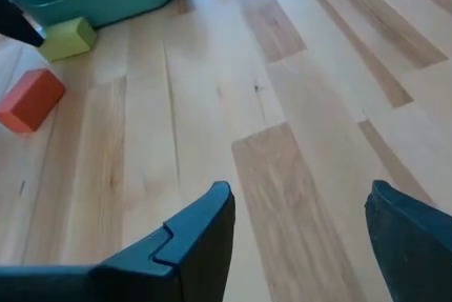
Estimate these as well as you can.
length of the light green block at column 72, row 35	0.06 meters
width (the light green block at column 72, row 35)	0.04 meters
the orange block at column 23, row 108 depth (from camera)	0.33 meters
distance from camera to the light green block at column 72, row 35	0.40 meters
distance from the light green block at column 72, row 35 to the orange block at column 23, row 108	0.12 meters
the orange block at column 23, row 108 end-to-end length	0.07 meters
